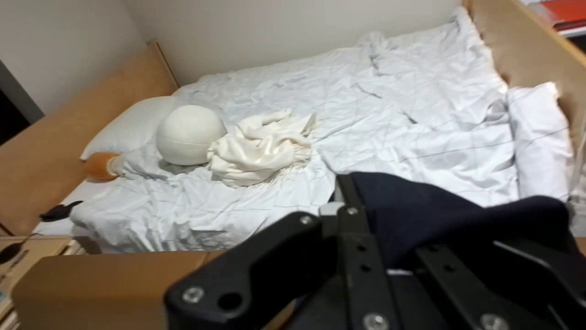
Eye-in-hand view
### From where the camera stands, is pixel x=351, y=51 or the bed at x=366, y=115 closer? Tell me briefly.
The closer one is the bed at x=366, y=115.

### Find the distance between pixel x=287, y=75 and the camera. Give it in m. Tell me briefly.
Estimated at 2.18 metres.

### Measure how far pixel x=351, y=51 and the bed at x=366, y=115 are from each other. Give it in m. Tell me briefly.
Looks like 0.83 metres.

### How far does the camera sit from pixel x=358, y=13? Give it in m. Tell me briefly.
About 2.08 metres from the camera.

